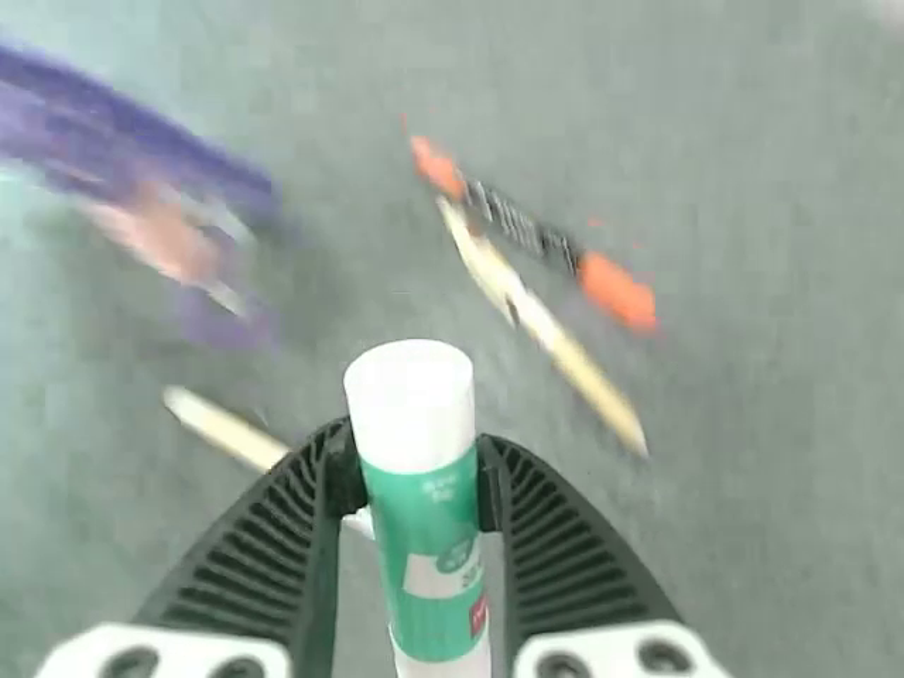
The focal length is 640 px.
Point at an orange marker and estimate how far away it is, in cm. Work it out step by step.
Position in the image: (603, 281)
Opposite edges: (411, 147), (655, 318)
Span in pixels = √((655 − 411)² + (318 − 147)²) = 298 px
True span ≈ 15.3 cm
Depth = focal length × true span / span in pixels = 640 × 15.3 / 298 = 32.9 cm
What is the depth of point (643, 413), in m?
0.314
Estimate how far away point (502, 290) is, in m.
0.316
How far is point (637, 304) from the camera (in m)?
0.319
